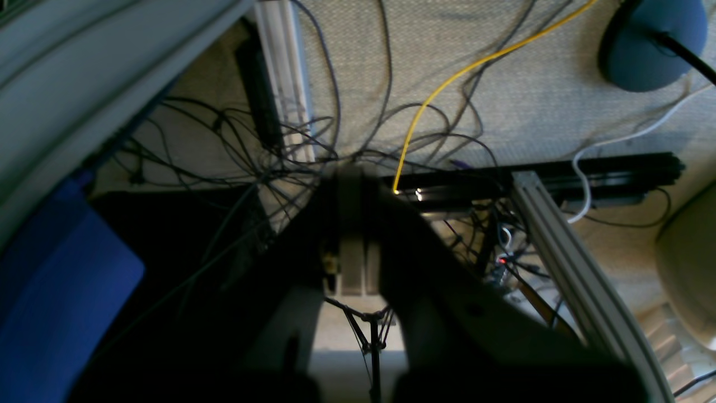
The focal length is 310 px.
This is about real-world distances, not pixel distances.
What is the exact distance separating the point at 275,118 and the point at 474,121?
441 mm

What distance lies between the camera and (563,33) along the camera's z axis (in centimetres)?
56.6

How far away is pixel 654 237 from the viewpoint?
99.9 cm

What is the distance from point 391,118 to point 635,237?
942 millimetres

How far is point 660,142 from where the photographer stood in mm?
744

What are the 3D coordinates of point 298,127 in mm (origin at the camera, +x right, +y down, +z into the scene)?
(-127, -158, 656)

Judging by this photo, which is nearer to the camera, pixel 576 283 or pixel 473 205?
pixel 576 283

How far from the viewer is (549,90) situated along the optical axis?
2.120 ft

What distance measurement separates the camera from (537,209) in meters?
0.668

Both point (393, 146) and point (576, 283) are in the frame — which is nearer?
point (576, 283)

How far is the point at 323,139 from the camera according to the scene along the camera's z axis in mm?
717

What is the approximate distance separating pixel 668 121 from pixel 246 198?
102.3cm

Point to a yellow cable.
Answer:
(428, 100)

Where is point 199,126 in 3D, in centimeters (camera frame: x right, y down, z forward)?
(-35.7, -16.9, 68.9)

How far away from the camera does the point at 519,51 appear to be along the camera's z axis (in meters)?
0.590

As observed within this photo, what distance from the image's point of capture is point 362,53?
1.926 ft

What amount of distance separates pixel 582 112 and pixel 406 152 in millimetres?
400
